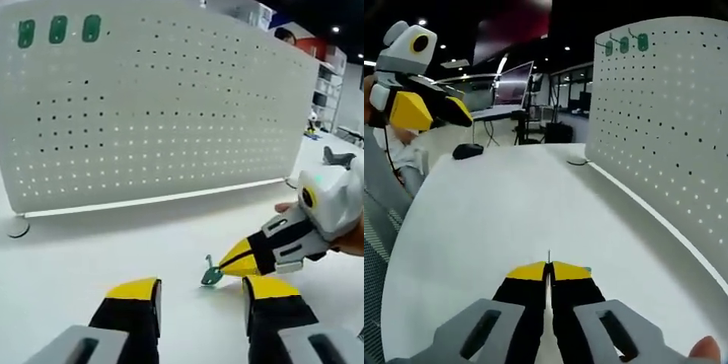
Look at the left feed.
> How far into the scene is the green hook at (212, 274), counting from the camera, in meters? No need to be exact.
Estimated at 0.25 m.
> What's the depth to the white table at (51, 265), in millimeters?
Estimated at 254 mm.
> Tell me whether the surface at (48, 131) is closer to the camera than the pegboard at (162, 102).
yes
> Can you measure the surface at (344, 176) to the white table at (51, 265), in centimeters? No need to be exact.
It comes to 38 cm.
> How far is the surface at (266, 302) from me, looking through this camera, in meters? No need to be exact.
0.07 m, roughly.
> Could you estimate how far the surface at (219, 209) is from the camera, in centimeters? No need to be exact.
It's roughly 43 cm from the lens.
